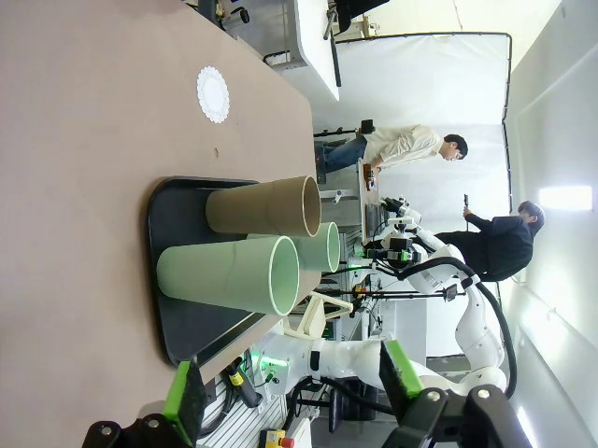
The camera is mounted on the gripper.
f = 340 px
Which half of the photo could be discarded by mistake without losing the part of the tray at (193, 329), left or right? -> right
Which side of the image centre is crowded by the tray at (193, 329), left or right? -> left
